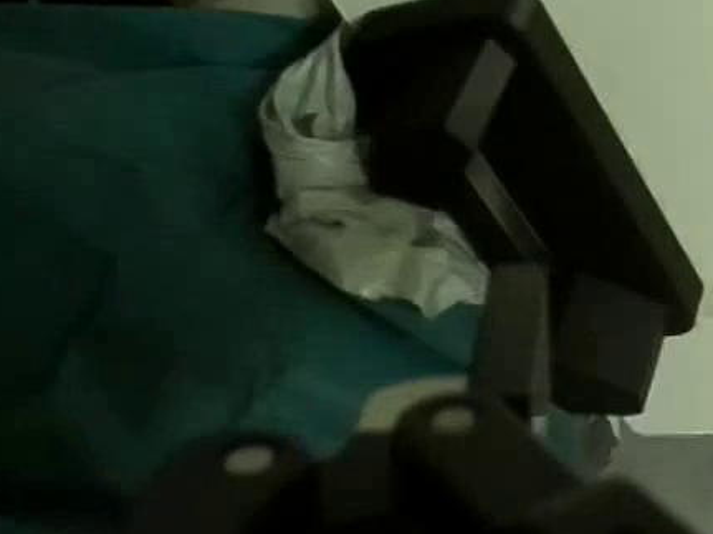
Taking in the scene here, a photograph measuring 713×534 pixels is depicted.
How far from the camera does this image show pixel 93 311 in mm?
303

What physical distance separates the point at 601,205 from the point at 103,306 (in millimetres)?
123

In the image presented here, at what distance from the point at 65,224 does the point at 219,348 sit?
0.048 metres

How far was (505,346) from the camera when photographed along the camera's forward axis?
13.6 centimetres

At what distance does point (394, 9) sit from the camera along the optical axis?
1.030 feet

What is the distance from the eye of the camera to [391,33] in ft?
1.009

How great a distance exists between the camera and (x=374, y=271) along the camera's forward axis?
309 mm

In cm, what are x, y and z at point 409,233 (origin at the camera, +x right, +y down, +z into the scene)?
(1.4, -0.8, 31.1)

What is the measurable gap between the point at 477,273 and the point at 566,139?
45 millimetres

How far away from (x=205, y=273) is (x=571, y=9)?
11.5cm

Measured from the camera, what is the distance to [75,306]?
0.303 meters

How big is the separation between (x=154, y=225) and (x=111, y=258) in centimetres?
1.4

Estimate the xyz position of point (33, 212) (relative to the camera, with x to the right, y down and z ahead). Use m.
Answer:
(-0.076, -0.014, 0.315)

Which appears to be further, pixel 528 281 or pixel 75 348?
pixel 75 348

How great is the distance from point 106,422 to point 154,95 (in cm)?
9.1

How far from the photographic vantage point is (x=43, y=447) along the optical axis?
290mm

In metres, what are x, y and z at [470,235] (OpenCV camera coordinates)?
(0.029, -0.008, 0.306)

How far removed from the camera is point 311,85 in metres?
0.313

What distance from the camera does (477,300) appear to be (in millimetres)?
327

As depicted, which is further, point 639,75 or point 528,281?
point 639,75
